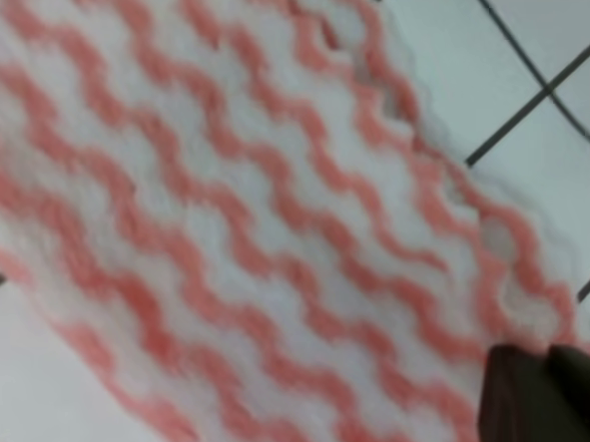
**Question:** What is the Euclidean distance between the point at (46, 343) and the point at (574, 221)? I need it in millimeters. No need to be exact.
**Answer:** 159 millimetres.

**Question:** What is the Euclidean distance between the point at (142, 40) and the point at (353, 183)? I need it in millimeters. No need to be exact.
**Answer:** 64 millimetres.

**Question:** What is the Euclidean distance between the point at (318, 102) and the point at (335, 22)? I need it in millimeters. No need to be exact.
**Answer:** 28 millimetres.

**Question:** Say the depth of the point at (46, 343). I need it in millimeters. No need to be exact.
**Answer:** 141 millimetres.

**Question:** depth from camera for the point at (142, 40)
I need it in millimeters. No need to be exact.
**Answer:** 151 millimetres.

